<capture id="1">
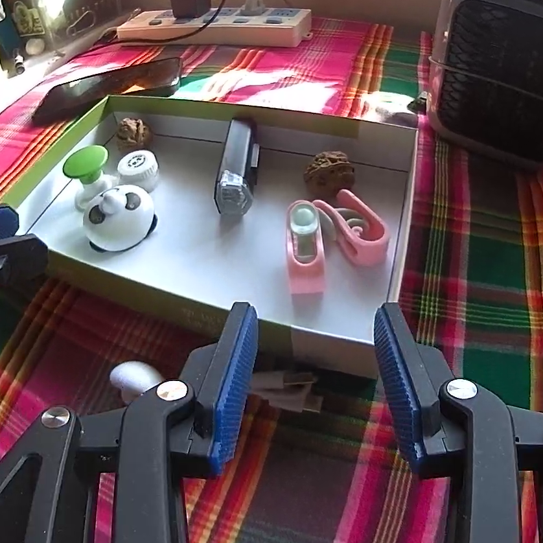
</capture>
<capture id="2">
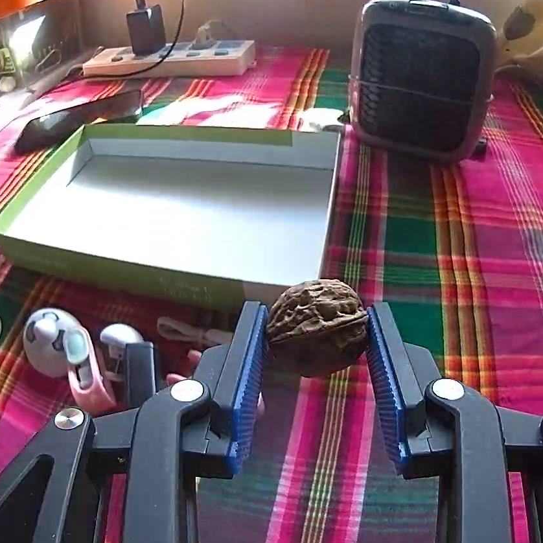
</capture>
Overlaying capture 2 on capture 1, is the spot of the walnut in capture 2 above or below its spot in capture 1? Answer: below
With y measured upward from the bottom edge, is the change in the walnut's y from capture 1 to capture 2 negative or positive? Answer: negative
